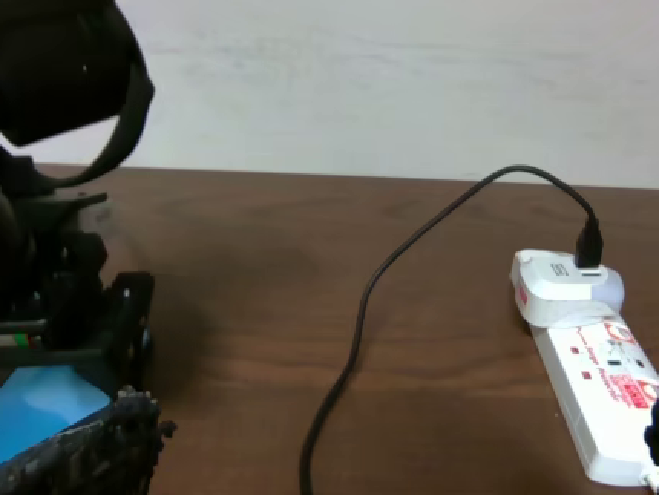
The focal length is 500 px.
<question>Does the end effector have to travel left to line up with the black plug at (590, 239)?</question>
<answer>No</answer>
<question>tcp to the black plug at (590, 239) along the approach axis, how far</question>
<answer>23.7 centimetres</answer>
